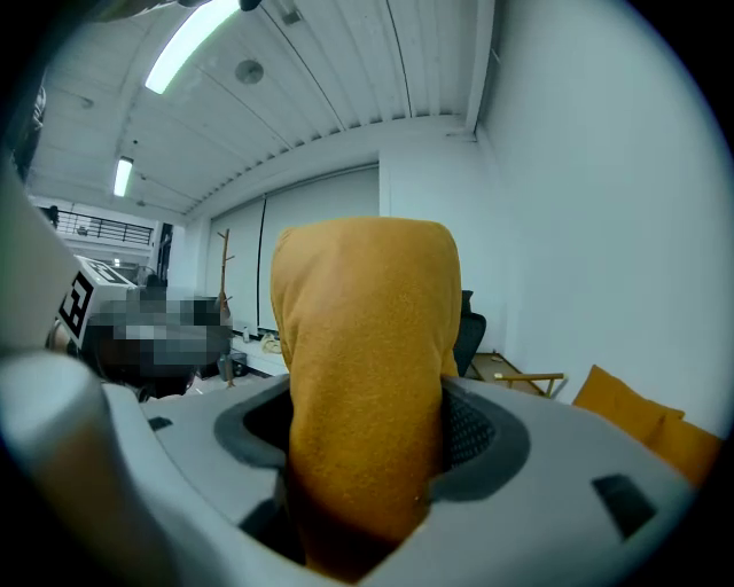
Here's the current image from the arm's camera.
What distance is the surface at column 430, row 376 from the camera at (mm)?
84 millimetres.
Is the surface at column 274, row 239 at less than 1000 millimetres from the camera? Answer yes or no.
No.
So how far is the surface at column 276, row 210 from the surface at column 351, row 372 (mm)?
2597 millimetres.
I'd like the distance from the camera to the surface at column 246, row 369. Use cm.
197.1 centimetres.
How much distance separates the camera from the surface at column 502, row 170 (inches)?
37.9 inches.
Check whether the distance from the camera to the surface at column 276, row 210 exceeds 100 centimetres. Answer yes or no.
Yes.
